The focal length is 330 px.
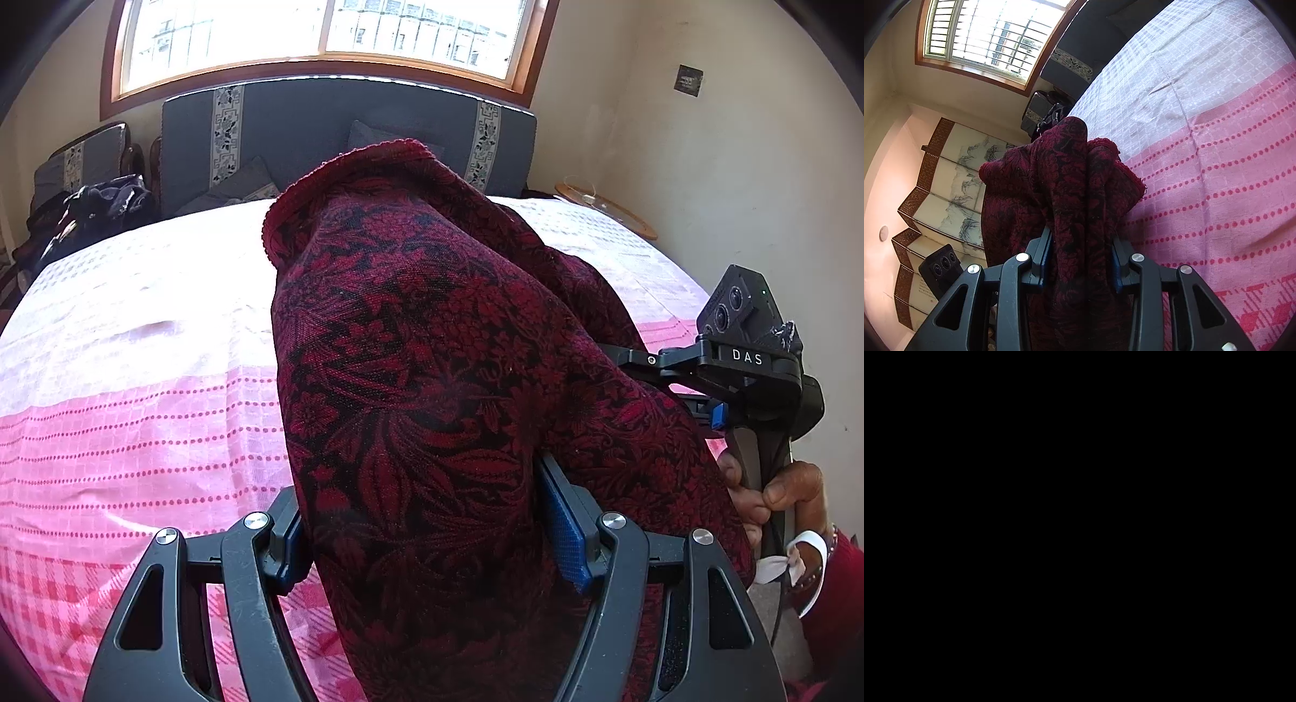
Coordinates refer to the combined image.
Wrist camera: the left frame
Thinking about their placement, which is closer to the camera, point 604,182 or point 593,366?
point 593,366

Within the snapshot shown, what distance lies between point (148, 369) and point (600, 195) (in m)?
2.247

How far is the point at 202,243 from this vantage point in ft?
1.073

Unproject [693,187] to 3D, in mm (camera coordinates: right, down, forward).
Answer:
(1351, -921, 1134)

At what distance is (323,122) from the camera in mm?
917

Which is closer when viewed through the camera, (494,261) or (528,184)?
(494,261)

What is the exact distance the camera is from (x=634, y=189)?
1465 mm

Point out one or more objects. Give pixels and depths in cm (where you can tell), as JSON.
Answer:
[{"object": "red sleeve", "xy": [835, 611]}, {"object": "dark red floral woven cloth", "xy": [432, 378], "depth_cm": 8.9}]

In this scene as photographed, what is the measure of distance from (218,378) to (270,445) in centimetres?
7.3

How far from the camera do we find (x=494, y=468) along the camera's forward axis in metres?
0.087

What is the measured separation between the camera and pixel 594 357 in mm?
131

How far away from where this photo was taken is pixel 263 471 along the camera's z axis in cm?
17.0

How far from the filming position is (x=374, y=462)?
0.264ft

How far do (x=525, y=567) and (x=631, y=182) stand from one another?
83.04 inches

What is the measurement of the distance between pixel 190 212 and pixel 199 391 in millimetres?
1108

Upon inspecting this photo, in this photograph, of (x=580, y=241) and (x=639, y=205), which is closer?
(x=580, y=241)

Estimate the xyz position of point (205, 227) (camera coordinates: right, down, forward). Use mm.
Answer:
(-320, -194, 356)

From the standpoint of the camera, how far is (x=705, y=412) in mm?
170
